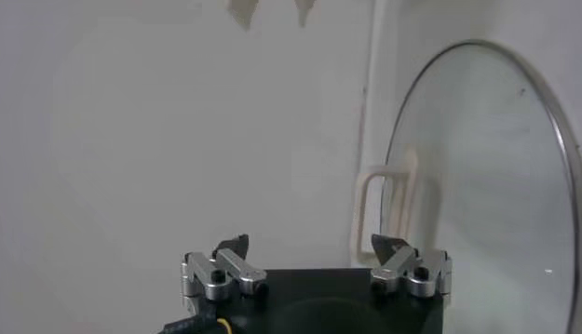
> Camera-to-spot at (10, 258) range? Use a full sentence.
The camera depth at the spot at (10, 258) is 66.2cm.
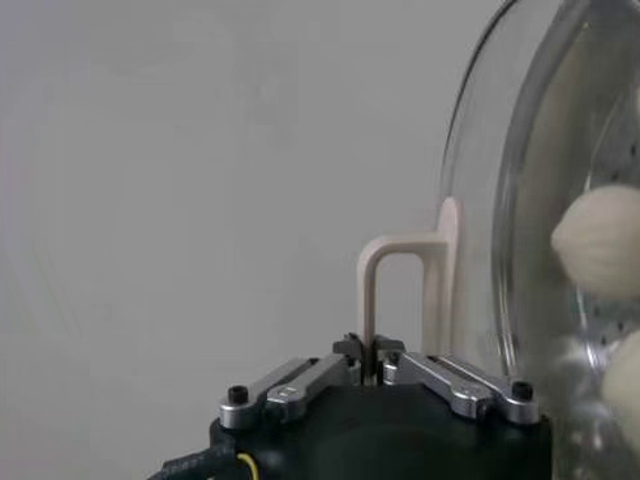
> Camera-to-baozi seen at (611, 241) range? Use a full sentence.
The camera depth at the baozi seen at (611, 241) is 25.8cm.
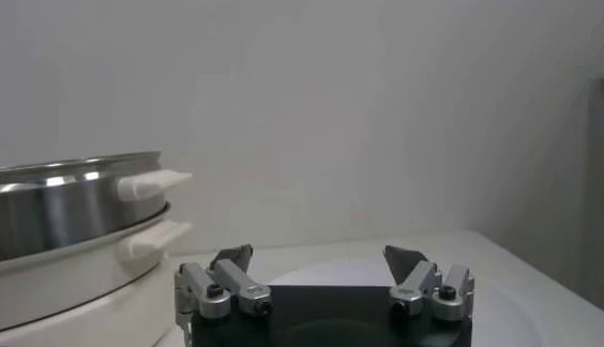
> Camera-to-steamer seen at (53, 212) range? Use a full sentence.
The camera depth at the steamer seen at (53, 212) is 29.9cm.
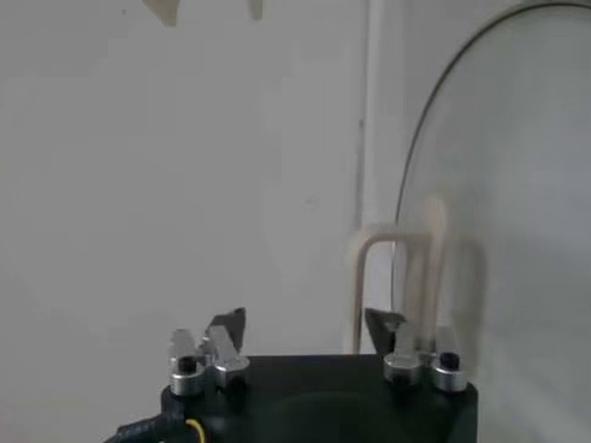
> Camera-to-cover seen at (545, 229) range? Use a full sentence.
The camera depth at the cover seen at (545, 229) is 15.8cm.
